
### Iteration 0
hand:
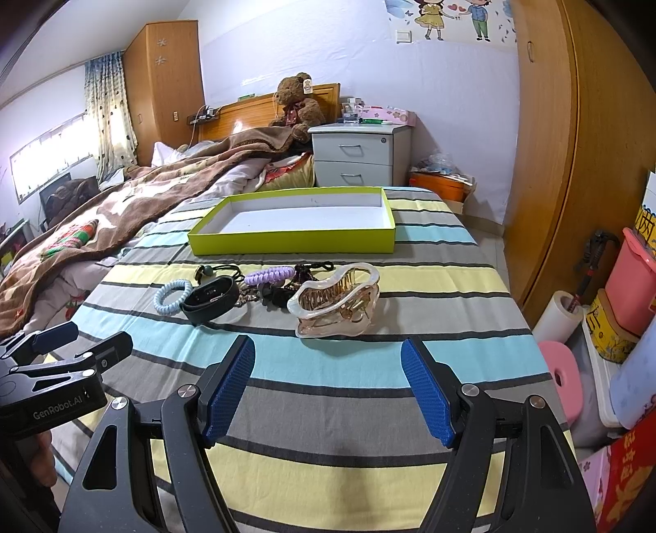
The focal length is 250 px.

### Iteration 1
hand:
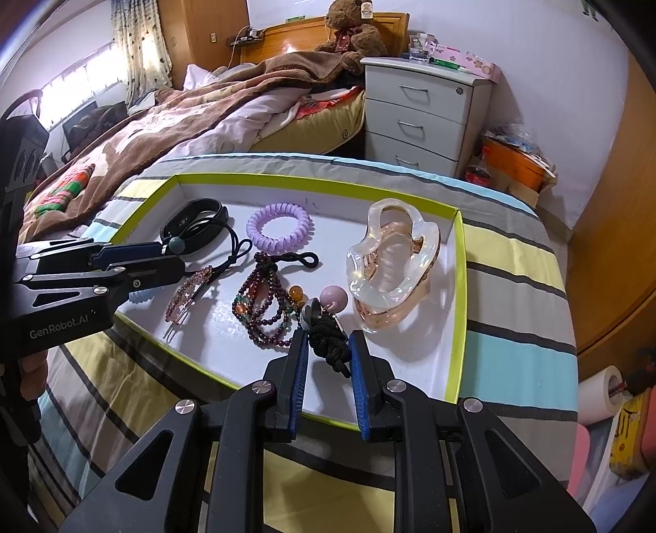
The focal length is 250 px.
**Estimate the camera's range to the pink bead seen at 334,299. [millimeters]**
127

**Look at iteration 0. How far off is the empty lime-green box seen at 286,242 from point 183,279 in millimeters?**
141

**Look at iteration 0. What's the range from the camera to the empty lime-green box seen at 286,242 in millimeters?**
299

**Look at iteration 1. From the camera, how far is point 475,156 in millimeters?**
773

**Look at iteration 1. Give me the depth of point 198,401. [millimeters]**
121

